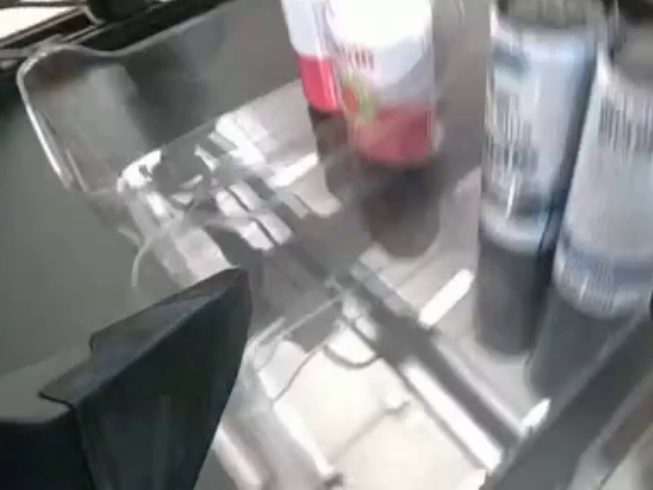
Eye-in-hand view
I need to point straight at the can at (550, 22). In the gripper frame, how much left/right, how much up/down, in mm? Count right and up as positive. (55, 39)
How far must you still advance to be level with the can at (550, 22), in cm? 15.2
